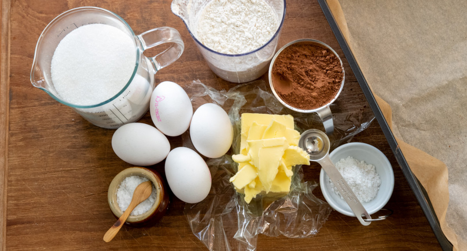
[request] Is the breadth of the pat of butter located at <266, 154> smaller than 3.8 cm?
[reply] Nope
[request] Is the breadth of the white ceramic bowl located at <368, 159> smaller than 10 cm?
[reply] Yep
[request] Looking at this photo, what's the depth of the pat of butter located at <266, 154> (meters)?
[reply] 0.435
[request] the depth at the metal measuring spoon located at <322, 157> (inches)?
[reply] 18.0
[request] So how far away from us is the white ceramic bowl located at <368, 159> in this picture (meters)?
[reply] 0.477
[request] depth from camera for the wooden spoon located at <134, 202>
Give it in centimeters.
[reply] 44.0
